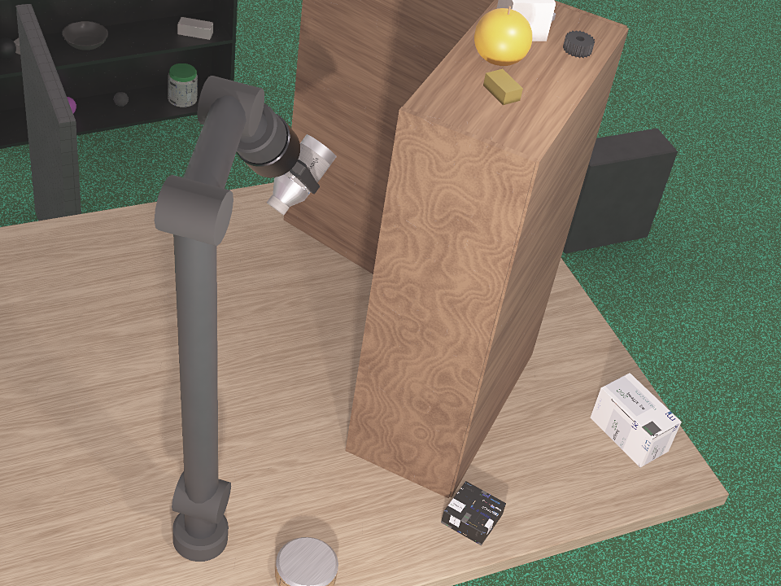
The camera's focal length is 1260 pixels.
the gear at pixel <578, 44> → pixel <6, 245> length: 1.06 metres.
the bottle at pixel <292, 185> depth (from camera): 1.73 metres.
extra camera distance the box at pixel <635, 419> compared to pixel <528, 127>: 0.45 metres.
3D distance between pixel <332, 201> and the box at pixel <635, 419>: 0.63 metres.
